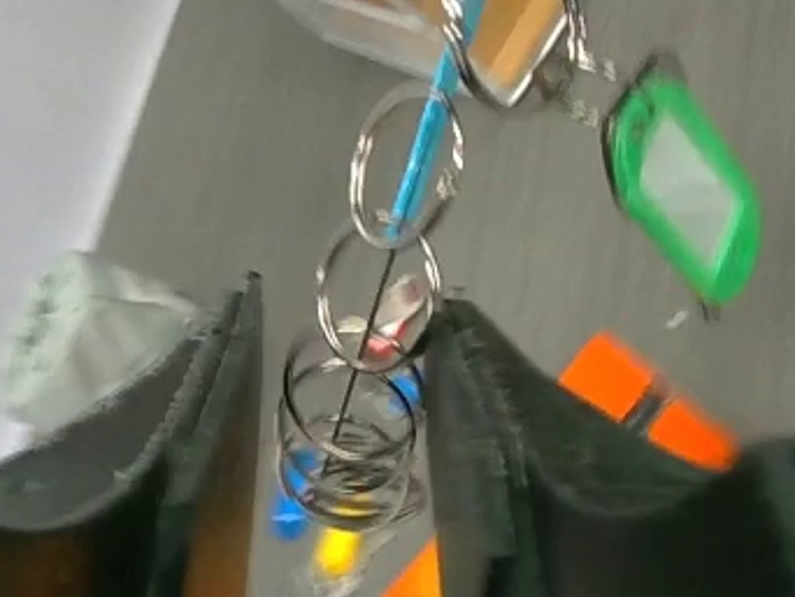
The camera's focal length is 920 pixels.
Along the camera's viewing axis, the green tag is 144 mm out.
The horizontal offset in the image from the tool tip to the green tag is 52 mm right.
